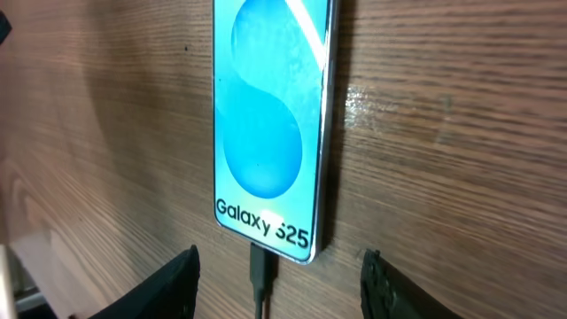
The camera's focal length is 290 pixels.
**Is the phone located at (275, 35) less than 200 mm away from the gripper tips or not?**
Yes.

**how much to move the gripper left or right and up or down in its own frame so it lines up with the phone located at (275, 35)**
3 mm left, 68 mm up.

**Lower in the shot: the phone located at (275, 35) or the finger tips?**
The finger tips.

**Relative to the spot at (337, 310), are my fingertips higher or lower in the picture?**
Higher.

